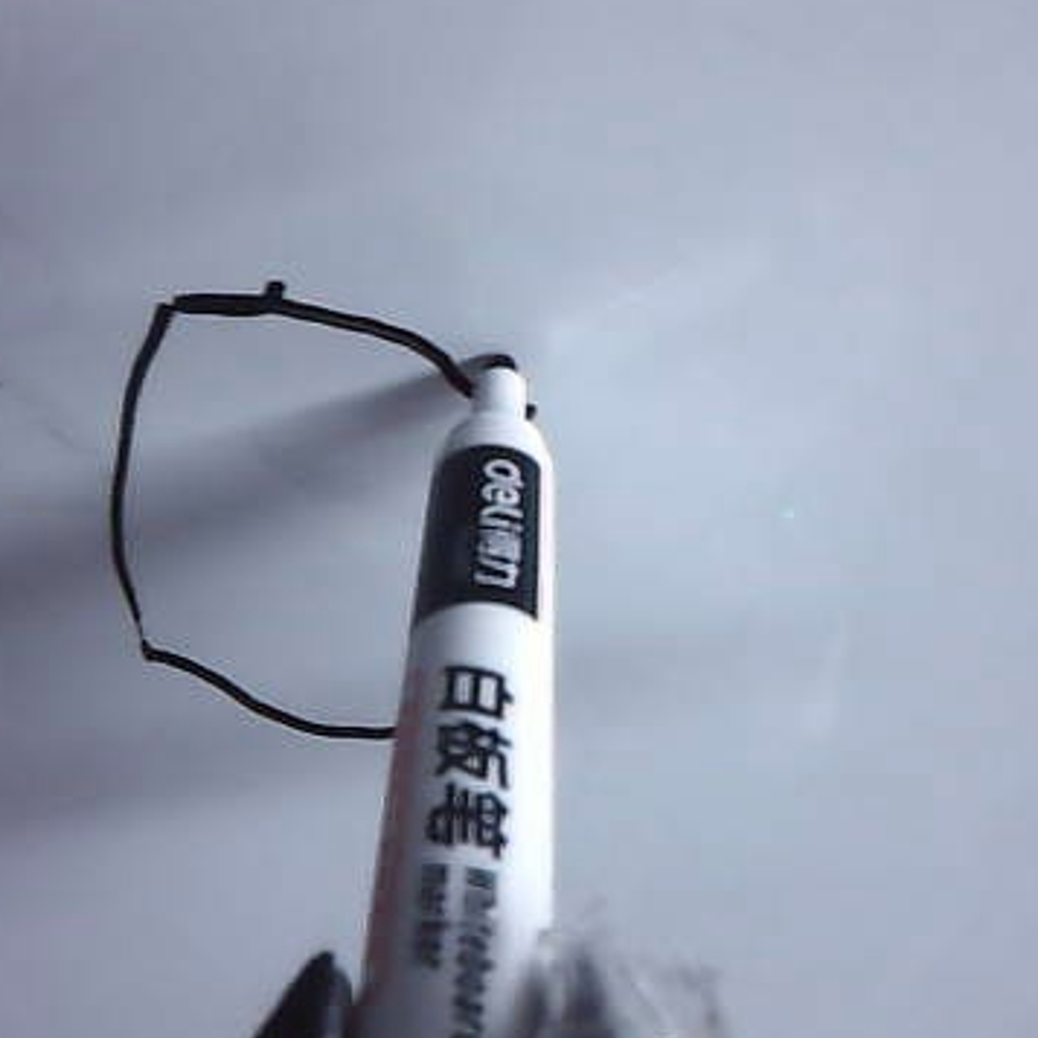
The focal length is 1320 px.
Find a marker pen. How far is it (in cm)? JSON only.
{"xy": [460, 908], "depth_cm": 8.9}
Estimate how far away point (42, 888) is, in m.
0.258
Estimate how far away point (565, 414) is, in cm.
18.8
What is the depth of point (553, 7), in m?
0.164
